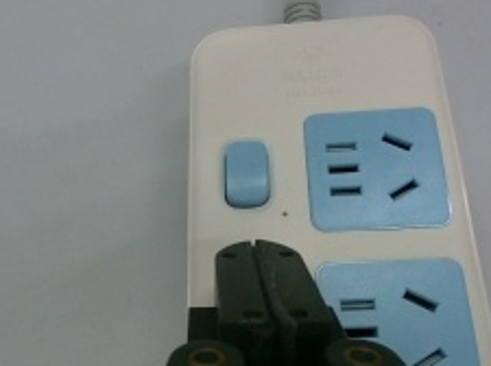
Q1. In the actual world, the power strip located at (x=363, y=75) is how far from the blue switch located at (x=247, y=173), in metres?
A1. 0.044m

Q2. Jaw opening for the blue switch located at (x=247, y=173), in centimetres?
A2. 1.1cm

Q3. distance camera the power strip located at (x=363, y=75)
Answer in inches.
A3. 5.1in

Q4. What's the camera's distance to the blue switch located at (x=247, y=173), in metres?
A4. 0.123m

